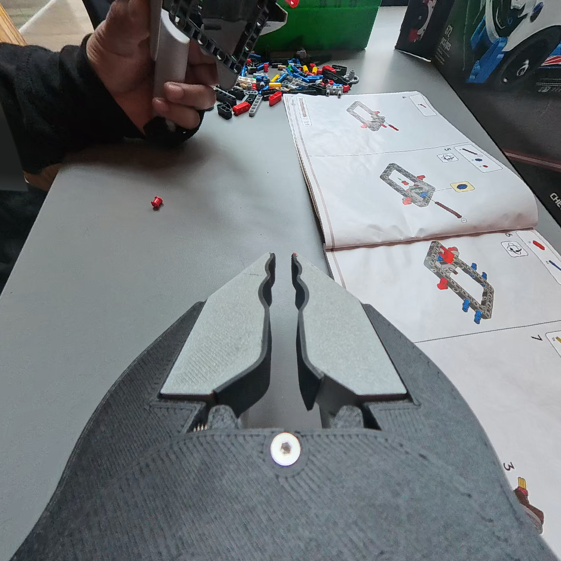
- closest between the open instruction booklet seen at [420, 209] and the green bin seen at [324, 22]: the open instruction booklet
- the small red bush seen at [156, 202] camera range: 22.7 cm
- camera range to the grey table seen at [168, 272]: 19.8 cm
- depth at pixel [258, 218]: 22.7 cm
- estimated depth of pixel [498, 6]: 27.8 cm
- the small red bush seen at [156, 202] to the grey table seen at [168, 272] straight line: 7.5 cm
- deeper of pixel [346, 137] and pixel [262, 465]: pixel [346, 137]
